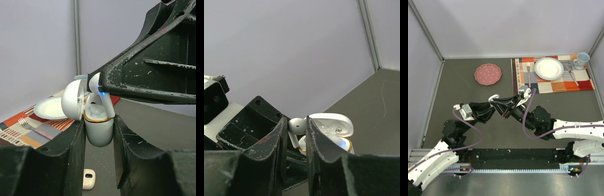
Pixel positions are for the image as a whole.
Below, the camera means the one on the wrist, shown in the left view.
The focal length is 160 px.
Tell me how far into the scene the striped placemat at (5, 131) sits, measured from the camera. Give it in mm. 613
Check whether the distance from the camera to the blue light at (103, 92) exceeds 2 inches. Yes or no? Yes.
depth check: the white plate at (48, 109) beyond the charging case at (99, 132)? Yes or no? Yes.
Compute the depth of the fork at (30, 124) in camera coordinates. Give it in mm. 649
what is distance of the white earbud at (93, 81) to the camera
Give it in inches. 4.3
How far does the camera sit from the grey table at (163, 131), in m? 0.620
